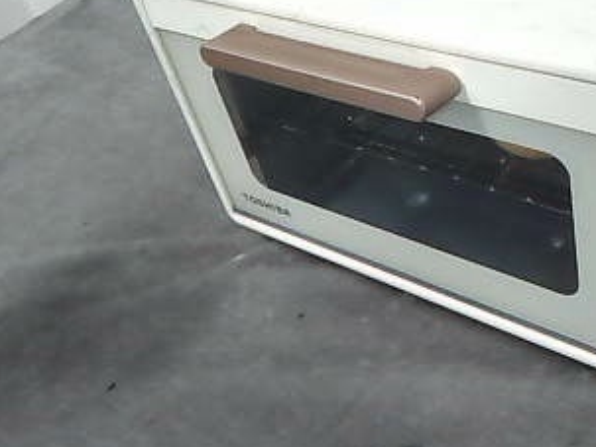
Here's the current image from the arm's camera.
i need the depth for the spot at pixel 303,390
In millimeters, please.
Approximately 509 mm.
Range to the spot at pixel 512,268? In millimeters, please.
It's about 452 mm away.
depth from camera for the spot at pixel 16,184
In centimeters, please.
75.7 cm, roughly.
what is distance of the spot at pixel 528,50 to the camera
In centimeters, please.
I'd say 34.5 cm.
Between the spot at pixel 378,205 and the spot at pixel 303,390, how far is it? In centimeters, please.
Straight line: 12.5 cm.
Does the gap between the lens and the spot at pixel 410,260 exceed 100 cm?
No.
